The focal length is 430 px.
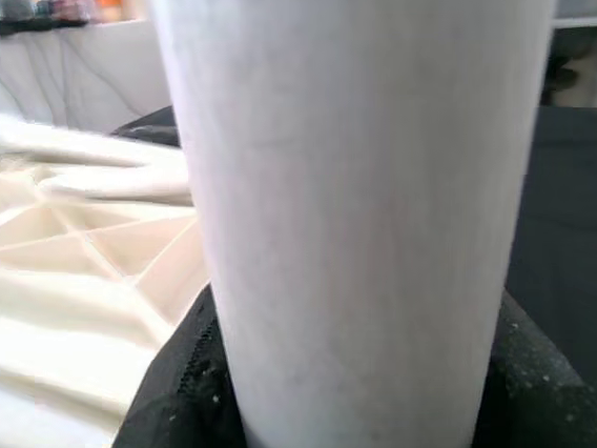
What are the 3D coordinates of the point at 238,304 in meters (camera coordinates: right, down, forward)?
(-0.007, 0.010, 0.054)

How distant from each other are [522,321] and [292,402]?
38 mm

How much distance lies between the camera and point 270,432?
0.190 feet

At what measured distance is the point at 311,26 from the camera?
4.0cm

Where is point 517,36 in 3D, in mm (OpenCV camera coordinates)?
(22, -19, 43)

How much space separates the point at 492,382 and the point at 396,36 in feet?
0.157

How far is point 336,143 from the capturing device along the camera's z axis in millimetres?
45

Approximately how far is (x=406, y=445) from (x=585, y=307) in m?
0.200

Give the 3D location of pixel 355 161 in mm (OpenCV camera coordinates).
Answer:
(6, -7, 46)

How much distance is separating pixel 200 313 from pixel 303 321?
27 millimetres

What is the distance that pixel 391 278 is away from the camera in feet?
0.165

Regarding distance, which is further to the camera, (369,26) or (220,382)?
(220,382)

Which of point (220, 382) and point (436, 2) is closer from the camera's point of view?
point (436, 2)

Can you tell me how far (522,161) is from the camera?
0.052 metres

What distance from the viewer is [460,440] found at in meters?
0.059

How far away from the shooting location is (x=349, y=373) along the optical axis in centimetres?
5.1

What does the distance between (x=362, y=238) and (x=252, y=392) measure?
0.026 metres

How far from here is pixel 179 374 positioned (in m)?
0.062

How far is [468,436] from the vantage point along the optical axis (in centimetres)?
6.0
